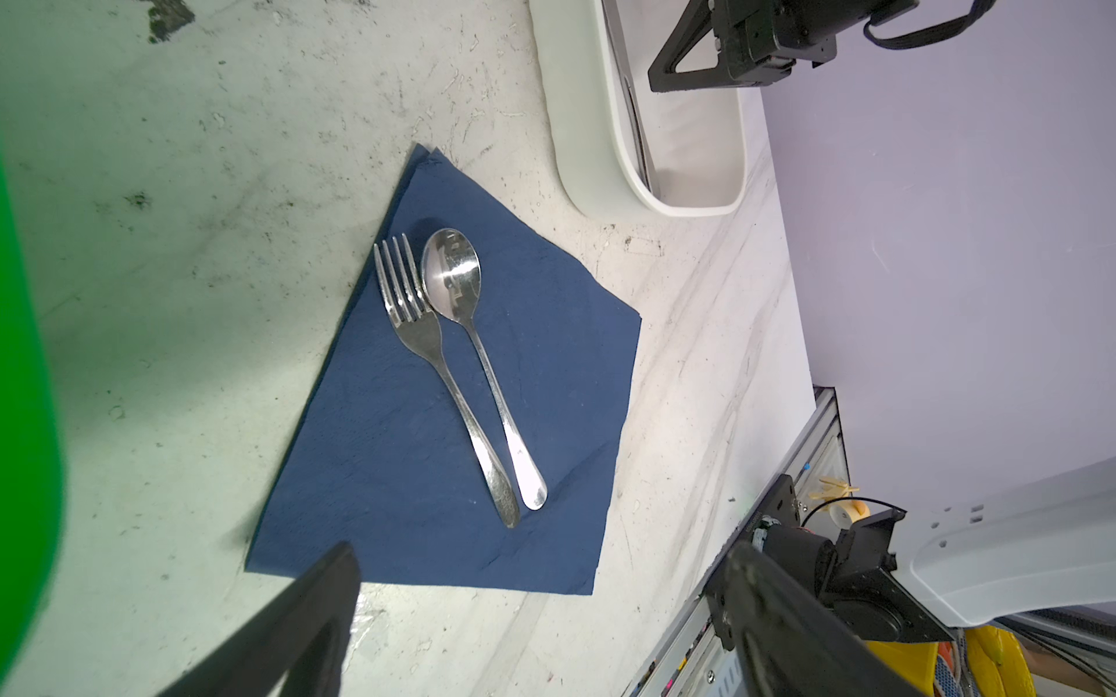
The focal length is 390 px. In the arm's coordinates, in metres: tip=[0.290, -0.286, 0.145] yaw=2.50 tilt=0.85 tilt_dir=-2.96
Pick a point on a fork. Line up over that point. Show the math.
Fork: pixel (412, 315)
Where the gripper would land: (387, 481)
Error right in the picture ≈ 0.008 m
Error up in the picture ≈ 0.077 m
Picture right, in the arm's axes = (cos(yaw), sin(yaw)) = (cos(2.50), sin(2.50)) = (-0.801, 0.598)
Picture up, in the arm's axes = (-sin(yaw), cos(yaw)) = (-0.598, -0.801)
Move = error right × picture right + error up × picture up = 0.008 × (-0.801, 0.598) + 0.077 × (-0.598, -0.801) = (-0.052, -0.057) m
Goal = tip + move = (0.290, -0.286) + (-0.052, -0.057) = (0.238, -0.343) m
Distance to move = √((-0.052)² + (-0.057)²) = 0.077 m
Lined up already (within 0.02 m)? 0.077 ≥ 0.02, so no
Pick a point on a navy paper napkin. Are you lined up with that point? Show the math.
Navy paper napkin: pixel (381, 482)
Where the gripper would land: (387, 481)
Error right in the picture ≈ -0.002 m
Error up in the picture ≈ 0.000 m
Picture right, in the arm's axes = (cos(yaw), sin(yaw)) = (cos(2.50), sin(2.50)) = (-0.801, 0.598)
Picture up, in the arm's axes = (-sin(yaw), cos(yaw)) = (-0.598, -0.801)
Move = error right × picture right + error up × picture up = -0.002 × (-0.801, 0.598) + 0.000 × (-0.598, -0.801) = (0.002, -0.001) m
Goal = tip + move = (0.290, -0.286) + (0.002, -0.001) = (0.292, -0.287) m
Distance to move = √(0.002² + (-0.001)²) = 0.002 m
Lined up (within 0.02 m)? 0.002 < 0.02, so yes
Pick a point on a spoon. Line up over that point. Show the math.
Spoon: pixel (451, 265)
Where the gripper would land: (387, 481)
Error right in the picture ≈ 0.023 m
Error up in the picture ≈ 0.102 m
Picture right, in the arm's axes = (cos(yaw), sin(yaw)) = (cos(2.50), sin(2.50)) = (-0.801, 0.598)
Picture up, in the arm's axes = (-sin(yaw), cos(yaw)) = (-0.598, -0.801)
Move = error right × picture right + error up × picture up = 0.023 × (-0.801, 0.598) + 0.102 × (-0.598, -0.801) = (-0.079, -0.068) m
Goal = tip + move = (0.290, -0.286) + (-0.079, -0.068) = (0.211, -0.354) m
Distance to move = √((-0.079)² + (-0.068)²) = 0.104 m
Lined up already (within 0.02 m)? 0.104 ≥ 0.02, so no
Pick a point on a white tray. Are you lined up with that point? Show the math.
White tray: pixel (691, 122)
Where the gripper would land: (387, 481)
Error right in the picture ≈ 0.221 m
Error up in the picture ≈ 0.247 m
Picture right, in the arm's axes = (cos(yaw), sin(yaw)) = (cos(2.50), sin(2.50)) = (-0.801, 0.598)
Picture up, in the arm's axes = (-sin(yaw), cos(yaw)) = (-0.598, -0.801)
Move = error right × picture right + error up × picture up = 0.221 × (-0.801, 0.598) + 0.247 × (-0.598, -0.801) = (-0.325, -0.066) m
Goal = tip + move = (0.290, -0.286) + (-0.325, -0.066) = (-0.035, -0.352) m
Distance to move = √((-0.325)² + (-0.066)²) = 0.332 m
Lined up (within 0.02 m)? 0.332 ≥ 0.02, so no
